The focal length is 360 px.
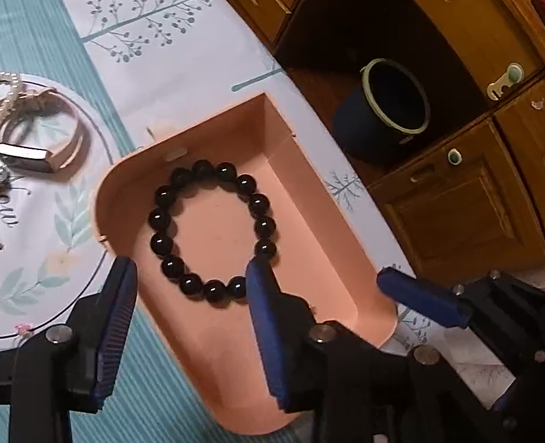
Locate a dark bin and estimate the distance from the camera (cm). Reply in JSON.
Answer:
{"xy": [388, 109], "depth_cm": 97.6}

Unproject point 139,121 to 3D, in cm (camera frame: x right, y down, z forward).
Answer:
(-9.4, -7.1, 23.4)

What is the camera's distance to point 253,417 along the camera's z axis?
200 mm

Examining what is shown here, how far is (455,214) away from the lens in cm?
78.1

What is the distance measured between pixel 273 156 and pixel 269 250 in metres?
0.066

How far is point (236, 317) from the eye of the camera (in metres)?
0.229

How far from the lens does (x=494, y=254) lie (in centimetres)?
72.5

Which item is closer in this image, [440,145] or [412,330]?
[412,330]

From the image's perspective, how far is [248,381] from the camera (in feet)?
0.730

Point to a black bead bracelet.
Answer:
(211, 231)

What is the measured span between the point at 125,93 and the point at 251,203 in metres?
0.123

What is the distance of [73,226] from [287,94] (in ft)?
0.639

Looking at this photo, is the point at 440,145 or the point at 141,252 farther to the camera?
the point at 440,145

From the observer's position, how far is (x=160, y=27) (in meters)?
0.257

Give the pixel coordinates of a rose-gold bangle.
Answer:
[46, 152]

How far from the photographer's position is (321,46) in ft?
3.647

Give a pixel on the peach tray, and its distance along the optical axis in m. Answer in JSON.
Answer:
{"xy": [325, 257], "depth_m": 0.260}

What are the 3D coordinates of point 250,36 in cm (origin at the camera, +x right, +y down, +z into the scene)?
(-1.5, -16.0, 28.4)

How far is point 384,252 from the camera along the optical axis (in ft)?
0.924

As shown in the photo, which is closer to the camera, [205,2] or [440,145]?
[205,2]

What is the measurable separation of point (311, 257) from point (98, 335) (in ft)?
0.634
